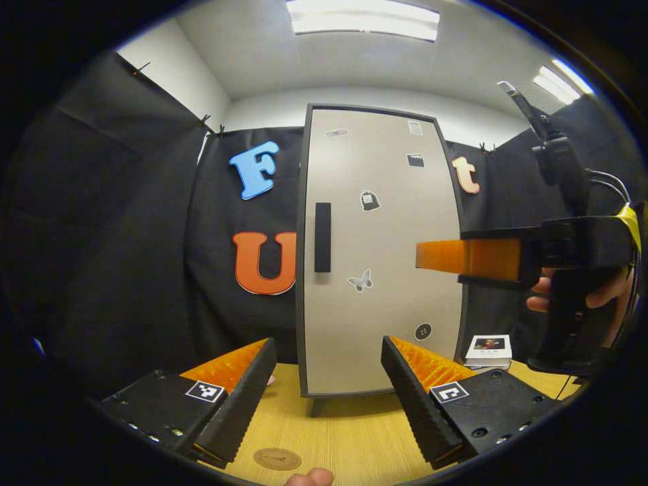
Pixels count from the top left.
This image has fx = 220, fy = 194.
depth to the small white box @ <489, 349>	436 mm
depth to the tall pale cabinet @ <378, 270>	427 mm
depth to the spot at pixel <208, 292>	858 mm
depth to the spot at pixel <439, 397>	58 mm
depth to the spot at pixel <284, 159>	998 mm
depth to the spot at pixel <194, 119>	825 mm
